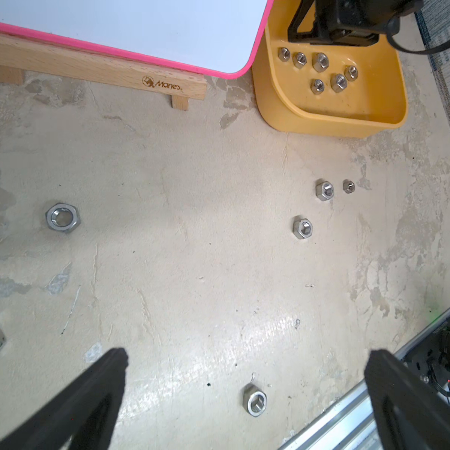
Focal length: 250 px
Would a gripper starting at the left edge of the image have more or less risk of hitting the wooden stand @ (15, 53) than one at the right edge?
more
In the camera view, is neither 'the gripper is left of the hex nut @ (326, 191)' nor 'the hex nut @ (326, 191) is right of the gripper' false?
yes
